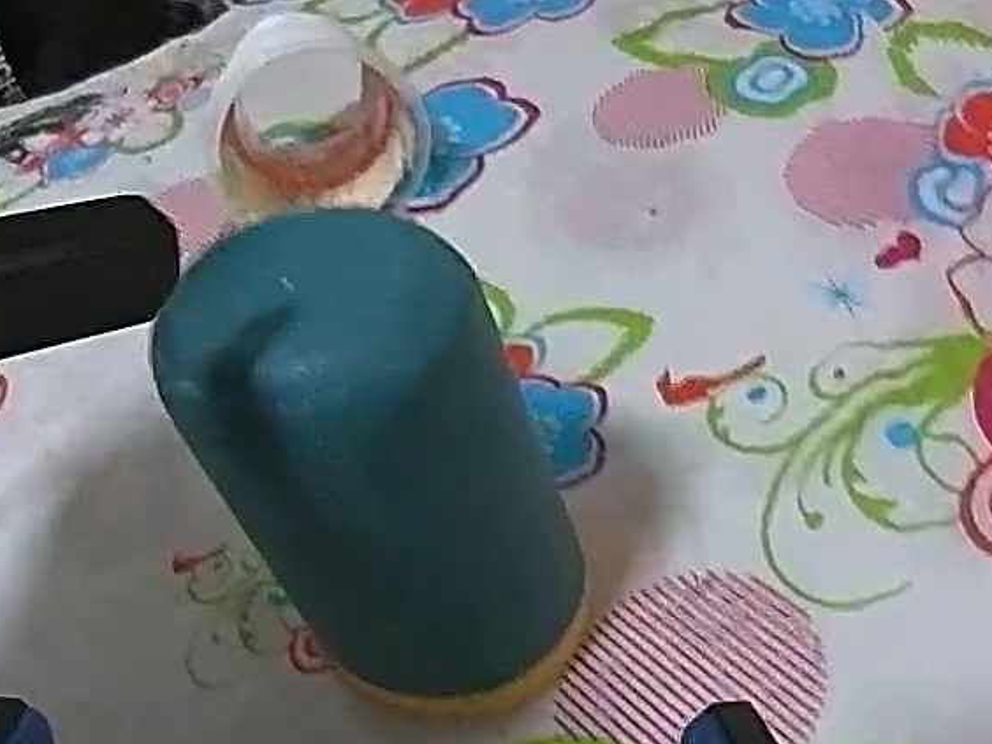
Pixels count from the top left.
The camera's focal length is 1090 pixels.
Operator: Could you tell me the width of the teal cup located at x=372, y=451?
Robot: About 57mm, judging by the image.
